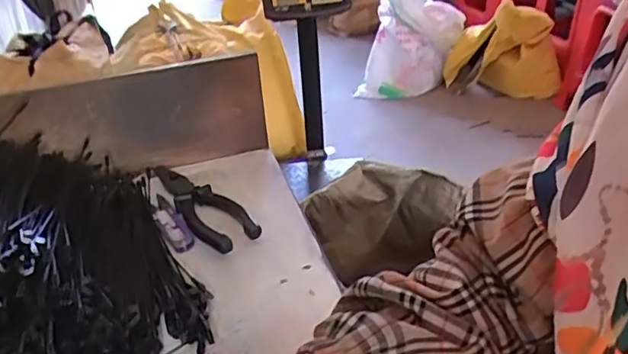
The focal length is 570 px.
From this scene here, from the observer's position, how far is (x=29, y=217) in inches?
17.41

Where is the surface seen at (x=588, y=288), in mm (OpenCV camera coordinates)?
(138, 56, 289)

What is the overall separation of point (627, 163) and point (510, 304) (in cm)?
12.8

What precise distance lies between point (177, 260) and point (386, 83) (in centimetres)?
221.2

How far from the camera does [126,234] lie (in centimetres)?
51.4

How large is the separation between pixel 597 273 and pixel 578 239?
0.065ft

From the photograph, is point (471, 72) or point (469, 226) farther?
point (471, 72)

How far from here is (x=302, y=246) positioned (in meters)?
0.504

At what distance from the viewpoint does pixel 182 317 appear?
0.418 m

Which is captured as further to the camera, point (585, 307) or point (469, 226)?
point (469, 226)

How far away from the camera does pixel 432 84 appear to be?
259.5 centimetres

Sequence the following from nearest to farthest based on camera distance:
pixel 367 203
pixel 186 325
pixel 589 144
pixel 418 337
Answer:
pixel 589 144 < pixel 418 337 < pixel 186 325 < pixel 367 203

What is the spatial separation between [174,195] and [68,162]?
0.128 metres

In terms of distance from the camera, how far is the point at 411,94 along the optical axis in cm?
255.6

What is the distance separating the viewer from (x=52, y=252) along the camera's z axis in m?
0.424

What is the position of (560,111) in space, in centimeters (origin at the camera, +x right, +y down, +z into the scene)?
(108.3, -29.0, 252.0)

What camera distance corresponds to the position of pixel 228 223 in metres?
0.520

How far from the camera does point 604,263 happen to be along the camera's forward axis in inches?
10.98

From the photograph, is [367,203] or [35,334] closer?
[35,334]

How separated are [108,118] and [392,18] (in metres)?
2.091

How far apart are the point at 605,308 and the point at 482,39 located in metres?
2.345

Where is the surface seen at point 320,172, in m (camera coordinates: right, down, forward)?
(0.022, -0.017, 1.965)

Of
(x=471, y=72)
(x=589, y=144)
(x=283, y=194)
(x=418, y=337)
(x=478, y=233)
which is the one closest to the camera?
(x=589, y=144)
